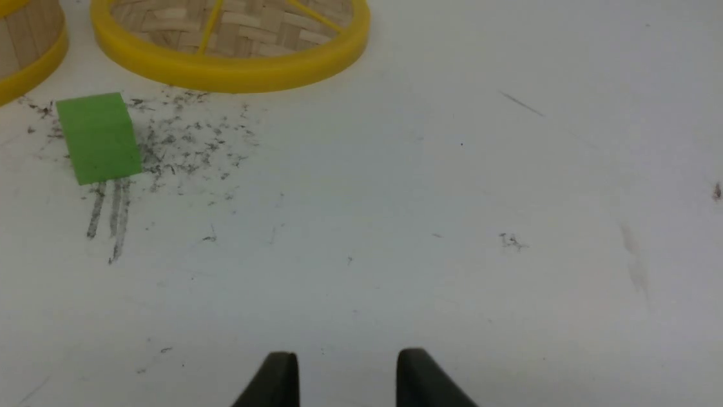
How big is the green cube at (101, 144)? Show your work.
Real size ≈ 4.6 cm
Edge pixels: (89, 97), (110, 178)
Size in the image = sqrt((110 - 89)^2 + (178 - 97)^2) = 84 px
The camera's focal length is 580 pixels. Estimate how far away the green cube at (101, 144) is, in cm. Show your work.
Distance from the camera = focal length * real size / size in the image = 580 * 4.6 / 84 = 31.8 cm
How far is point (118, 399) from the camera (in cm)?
23.4
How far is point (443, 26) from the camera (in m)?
0.510
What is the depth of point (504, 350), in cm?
26.4
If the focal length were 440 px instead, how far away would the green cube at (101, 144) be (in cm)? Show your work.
Distance from the camera = focal length * real size / size in the image = 440 * 4.6 / 84 = 24.1 cm
